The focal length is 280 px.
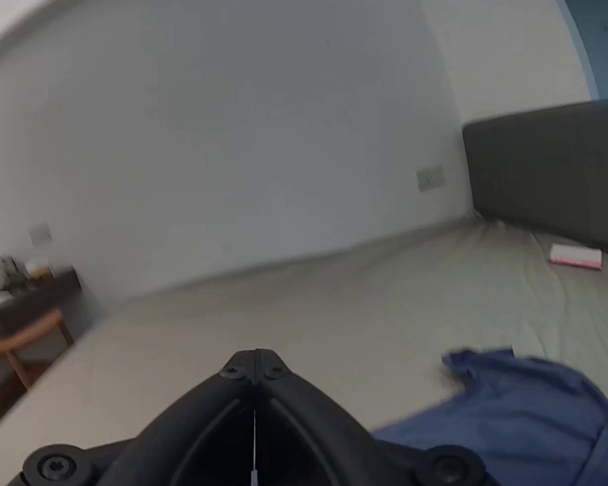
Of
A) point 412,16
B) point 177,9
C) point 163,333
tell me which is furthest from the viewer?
point 412,16

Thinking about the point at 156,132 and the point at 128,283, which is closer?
the point at 156,132

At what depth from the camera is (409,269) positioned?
1031mm

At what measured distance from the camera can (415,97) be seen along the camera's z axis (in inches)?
51.37

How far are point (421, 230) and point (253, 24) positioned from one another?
1.348 metres

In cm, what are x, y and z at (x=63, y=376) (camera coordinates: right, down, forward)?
(-77.3, 47.0, 63.5)

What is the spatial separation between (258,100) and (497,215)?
1.313 m

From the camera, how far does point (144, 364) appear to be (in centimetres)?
71.6

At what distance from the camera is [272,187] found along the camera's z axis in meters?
1.302

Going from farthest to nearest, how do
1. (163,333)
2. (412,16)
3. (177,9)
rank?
(412,16) → (177,9) → (163,333)

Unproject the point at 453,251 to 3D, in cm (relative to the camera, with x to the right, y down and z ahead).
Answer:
(61.7, 4.0, 107.7)

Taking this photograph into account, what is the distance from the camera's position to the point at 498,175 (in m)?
1.163

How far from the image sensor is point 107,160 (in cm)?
113.6

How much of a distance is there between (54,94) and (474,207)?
2.449 metres

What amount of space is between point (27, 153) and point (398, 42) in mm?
2195

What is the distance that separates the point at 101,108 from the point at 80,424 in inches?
55.15

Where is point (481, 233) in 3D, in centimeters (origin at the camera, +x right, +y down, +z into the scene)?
(82.8, -3.3, 116.4)

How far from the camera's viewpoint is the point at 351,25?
1.173m

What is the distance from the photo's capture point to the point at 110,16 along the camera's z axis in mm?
941

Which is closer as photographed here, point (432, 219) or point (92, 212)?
point (92, 212)

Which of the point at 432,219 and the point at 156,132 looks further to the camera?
the point at 432,219

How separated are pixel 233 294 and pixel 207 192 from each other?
1.652 ft

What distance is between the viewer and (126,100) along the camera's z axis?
108.5 cm
